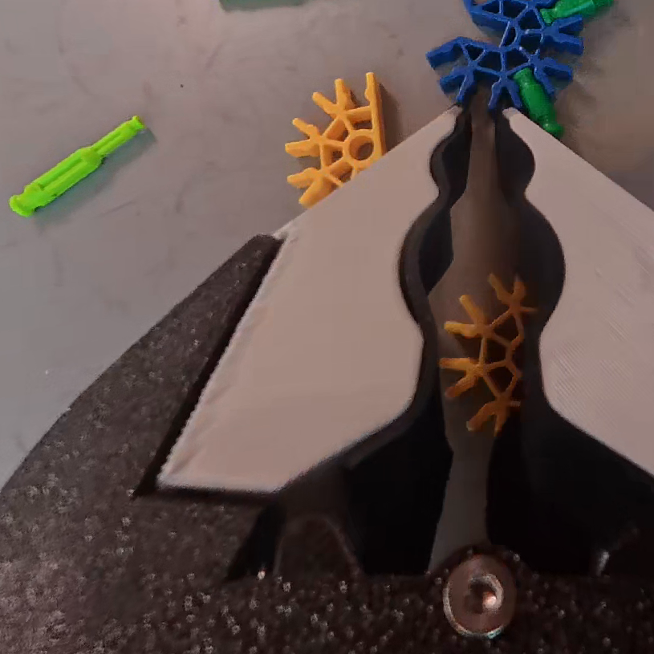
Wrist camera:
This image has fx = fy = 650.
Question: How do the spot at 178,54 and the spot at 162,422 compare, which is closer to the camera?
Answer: the spot at 162,422

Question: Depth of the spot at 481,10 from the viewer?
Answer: 13.9cm

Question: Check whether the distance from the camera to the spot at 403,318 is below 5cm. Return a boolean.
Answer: false

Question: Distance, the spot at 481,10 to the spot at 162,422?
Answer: 11.5cm

